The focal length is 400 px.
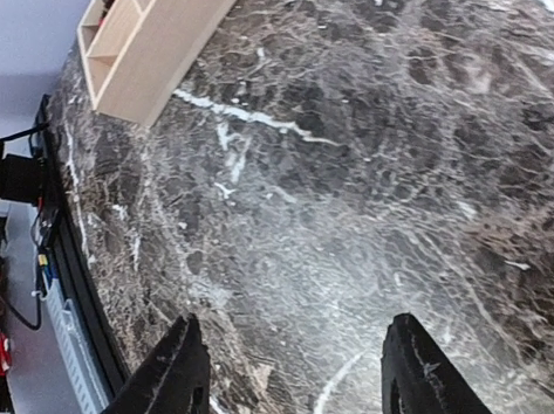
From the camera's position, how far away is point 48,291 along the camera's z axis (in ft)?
1.46

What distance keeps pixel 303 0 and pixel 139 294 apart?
9.31 inches

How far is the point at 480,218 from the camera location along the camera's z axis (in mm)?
139

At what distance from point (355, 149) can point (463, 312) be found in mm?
87

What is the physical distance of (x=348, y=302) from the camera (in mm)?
173

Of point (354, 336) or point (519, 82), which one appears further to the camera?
point (354, 336)

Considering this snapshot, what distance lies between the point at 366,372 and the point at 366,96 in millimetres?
126

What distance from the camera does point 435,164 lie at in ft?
0.50

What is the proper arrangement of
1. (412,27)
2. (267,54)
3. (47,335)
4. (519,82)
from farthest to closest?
(47,335) > (267,54) > (412,27) > (519,82)

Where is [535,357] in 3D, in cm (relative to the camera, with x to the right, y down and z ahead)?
(9.2, 5.5, 11.7)

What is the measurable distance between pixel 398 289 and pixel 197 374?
0.11 metres

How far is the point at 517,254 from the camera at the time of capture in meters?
0.13

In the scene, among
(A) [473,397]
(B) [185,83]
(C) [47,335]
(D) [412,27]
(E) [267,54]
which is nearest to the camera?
(A) [473,397]

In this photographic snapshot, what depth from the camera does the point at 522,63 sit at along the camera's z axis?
5.15 inches

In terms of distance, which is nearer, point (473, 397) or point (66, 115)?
point (473, 397)

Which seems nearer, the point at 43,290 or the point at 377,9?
the point at 377,9

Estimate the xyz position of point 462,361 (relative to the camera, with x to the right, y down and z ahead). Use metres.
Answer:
(0.070, 0.060, 0.135)

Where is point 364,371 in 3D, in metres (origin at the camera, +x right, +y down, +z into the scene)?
(0.038, 0.072, 0.163)

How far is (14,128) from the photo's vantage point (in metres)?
0.62

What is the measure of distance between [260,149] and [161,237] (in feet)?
0.36

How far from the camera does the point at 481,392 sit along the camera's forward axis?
12.8 cm

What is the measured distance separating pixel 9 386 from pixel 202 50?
2.406 ft

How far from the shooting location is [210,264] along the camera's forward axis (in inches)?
9.42
